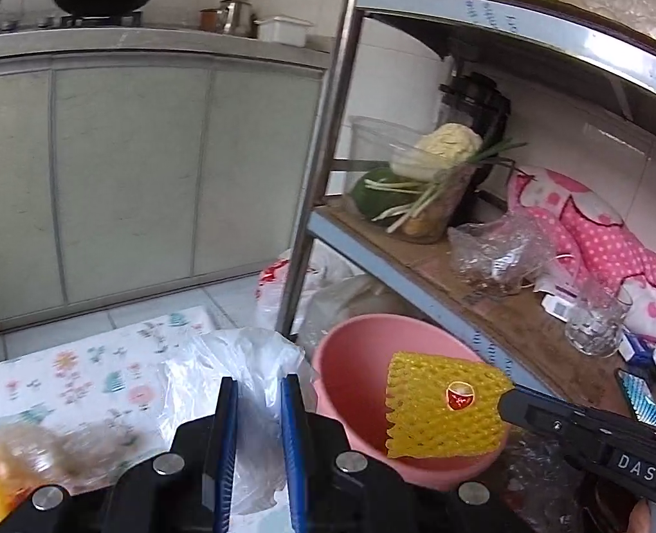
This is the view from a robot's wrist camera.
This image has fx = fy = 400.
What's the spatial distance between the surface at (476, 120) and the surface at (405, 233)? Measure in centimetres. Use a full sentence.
In the real scene, the surface at (476, 120) and the surface at (405, 233) are separated by 26.7 centimetres, point to point.

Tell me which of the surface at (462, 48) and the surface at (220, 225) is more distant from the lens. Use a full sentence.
Of the two, the surface at (462, 48) and the surface at (220, 225), the farther is the surface at (220, 225).

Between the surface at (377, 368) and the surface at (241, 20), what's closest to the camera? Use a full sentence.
Between the surface at (377, 368) and the surface at (241, 20), the one that comes first in depth is the surface at (377, 368).

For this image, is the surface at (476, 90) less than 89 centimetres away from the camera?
Yes.

